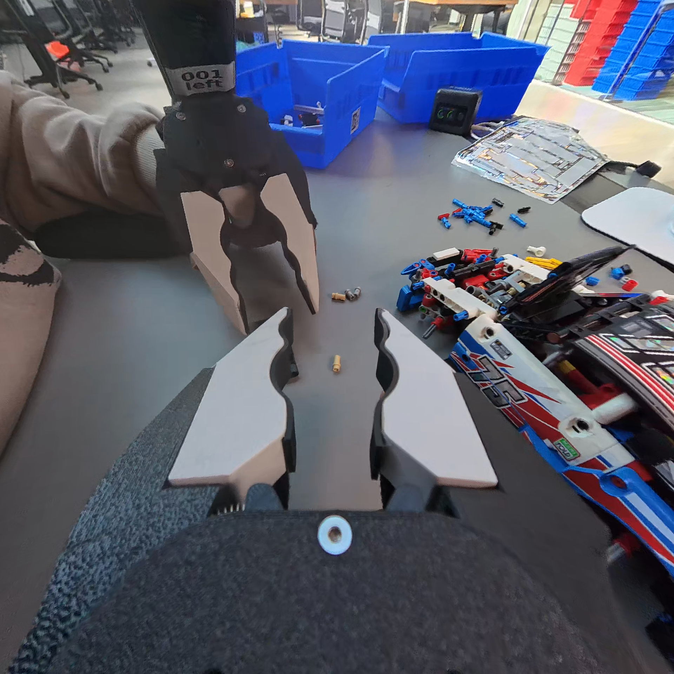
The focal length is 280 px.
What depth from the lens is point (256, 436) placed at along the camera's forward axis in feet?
0.233

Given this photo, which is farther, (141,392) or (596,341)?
(141,392)

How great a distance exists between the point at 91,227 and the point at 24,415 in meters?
0.201

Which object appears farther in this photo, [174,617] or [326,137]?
[326,137]

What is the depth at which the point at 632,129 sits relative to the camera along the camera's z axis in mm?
2629

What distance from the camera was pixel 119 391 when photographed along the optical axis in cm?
19.7

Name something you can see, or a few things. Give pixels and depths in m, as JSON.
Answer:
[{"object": "tan pin", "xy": [336, 363], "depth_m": 0.206}, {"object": "car", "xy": [547, 383], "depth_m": 0.150}]

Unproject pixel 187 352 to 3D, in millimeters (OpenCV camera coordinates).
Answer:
(-115, 12, 219)

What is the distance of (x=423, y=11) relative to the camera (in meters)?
2.452

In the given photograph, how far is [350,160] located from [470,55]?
30.0 cm

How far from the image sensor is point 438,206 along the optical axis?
1.180 ft

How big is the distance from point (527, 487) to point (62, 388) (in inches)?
10.67

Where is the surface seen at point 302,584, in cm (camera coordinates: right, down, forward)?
(-0.5, 3.8, 4.4)

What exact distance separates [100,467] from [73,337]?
120mm

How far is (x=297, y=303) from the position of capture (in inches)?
9.94

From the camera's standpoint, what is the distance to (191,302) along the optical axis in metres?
0.251

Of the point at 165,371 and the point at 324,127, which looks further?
the point at 324,127

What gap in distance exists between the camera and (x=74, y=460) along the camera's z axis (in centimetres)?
16.9
